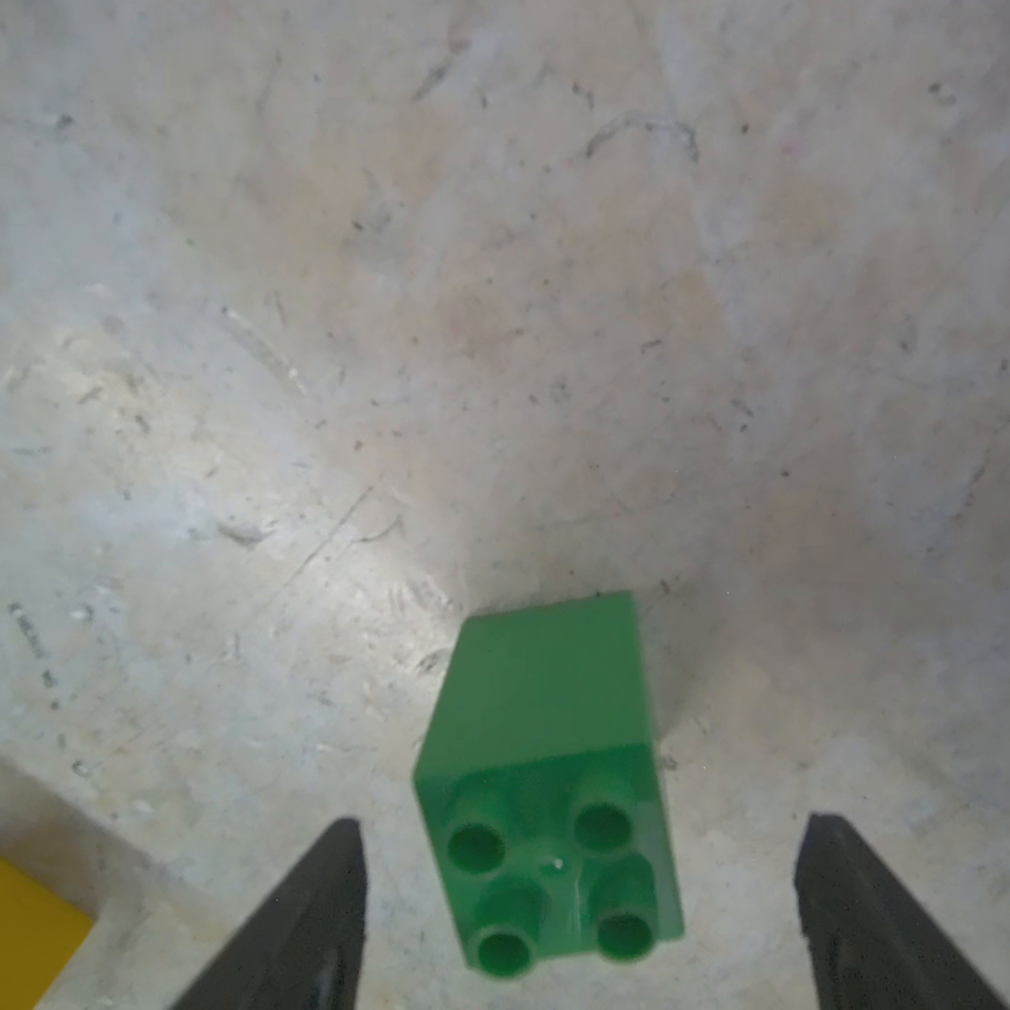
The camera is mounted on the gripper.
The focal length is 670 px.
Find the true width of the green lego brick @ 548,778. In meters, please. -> Roughly 0.031 meters.
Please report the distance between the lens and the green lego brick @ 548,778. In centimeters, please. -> Roughly 8.5 centimeters.
